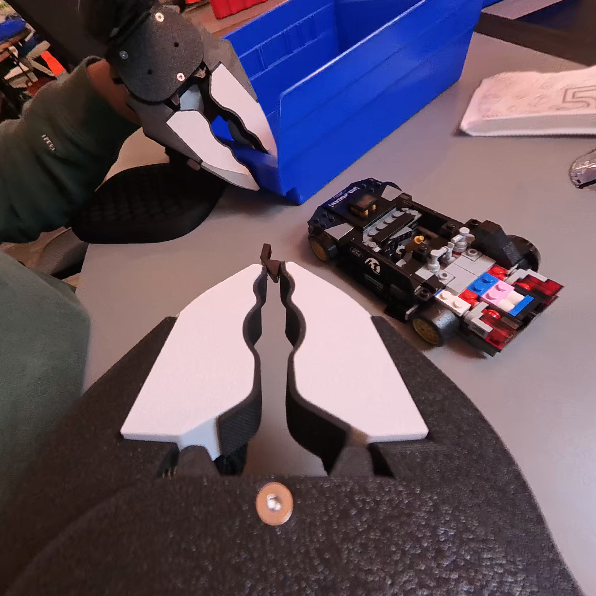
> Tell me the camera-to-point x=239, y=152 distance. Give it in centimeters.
roughly 28.2 cm
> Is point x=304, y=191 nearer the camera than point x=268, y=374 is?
no
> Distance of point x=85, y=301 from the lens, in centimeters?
roughly 28.0 cm
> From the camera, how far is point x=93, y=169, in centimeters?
roughly 33.5 cm
